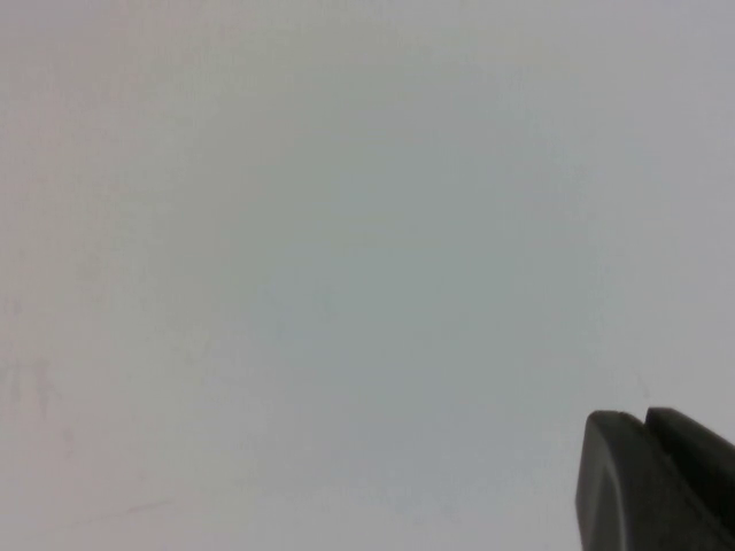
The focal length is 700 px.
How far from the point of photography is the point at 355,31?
14.54 inches

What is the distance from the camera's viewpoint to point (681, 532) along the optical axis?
76mm

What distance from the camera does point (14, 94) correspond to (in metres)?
0.37

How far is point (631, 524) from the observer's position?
0.08 metres

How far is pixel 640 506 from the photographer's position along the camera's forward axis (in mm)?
82

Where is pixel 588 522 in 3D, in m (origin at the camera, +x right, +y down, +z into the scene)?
(0.034, 0.038, 0.111)

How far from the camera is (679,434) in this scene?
101 millimetres

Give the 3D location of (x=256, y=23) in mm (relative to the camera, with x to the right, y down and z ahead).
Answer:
(-59, -137, 370)

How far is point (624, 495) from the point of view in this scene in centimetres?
8.7

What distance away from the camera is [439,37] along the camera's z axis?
36.9 centimetres

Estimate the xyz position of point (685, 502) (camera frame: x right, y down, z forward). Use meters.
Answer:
(0.037, 0.026, 0.082)

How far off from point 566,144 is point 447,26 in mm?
88

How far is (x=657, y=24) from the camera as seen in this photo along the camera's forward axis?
369 millimetres
